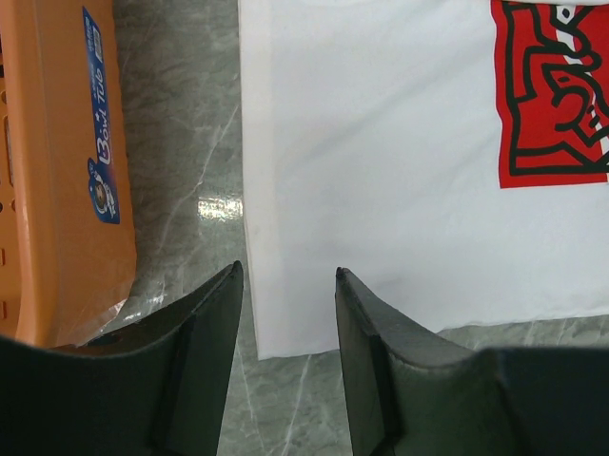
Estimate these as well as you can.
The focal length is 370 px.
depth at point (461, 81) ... 31.7 cm
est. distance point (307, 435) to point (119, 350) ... 27.6 cm
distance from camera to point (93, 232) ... 20.0 cm
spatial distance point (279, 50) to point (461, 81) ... 15.8 cm
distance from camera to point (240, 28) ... 29.9 cm
